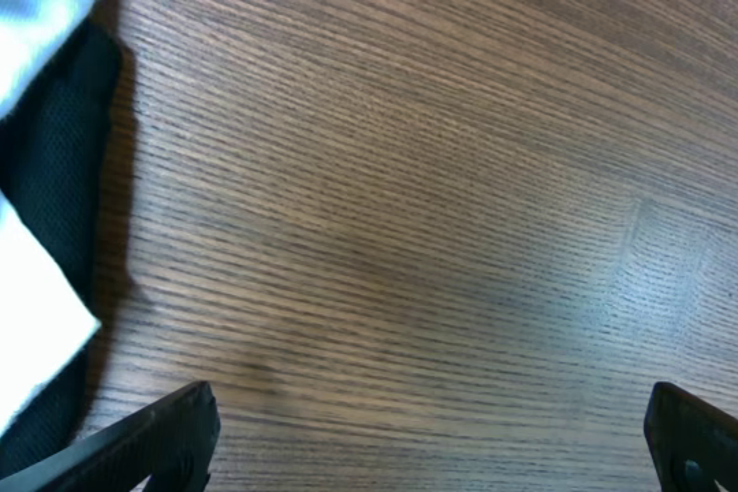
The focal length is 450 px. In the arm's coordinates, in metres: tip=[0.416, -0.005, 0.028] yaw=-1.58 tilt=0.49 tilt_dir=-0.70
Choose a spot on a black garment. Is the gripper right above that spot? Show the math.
Black garment: pixel (53, 130)
Where the gripper would land: (388, 347)
Offset right in the image: about -0.075 m
Offset up in the image: about 0.057 m
Image right, in the arm's axes = (cos(yaw), sin(yaw)) = (cos(-1.58), sin(-1.58)) = (-0.009, -1.000)
Image up, in the arm's axes = (-sin(yaw), cos(yaw)) = (1.000, -0.009)
Move = offset right * image right + offset up * image up = -0.075 * (-0.009, -1.000) + 0.057 * (1.000, -0.009) = (0.058, 0.074) m
Target = tip + move = (0.416, -0.005) + (0.058, 0.074) = (0.474, 0.069) m
Distance to move = sqrt(0.058^2 + 0.074^2) = 0.094 m
Lined up (within 0.02 m)? 0.094 >= 0.02, so no
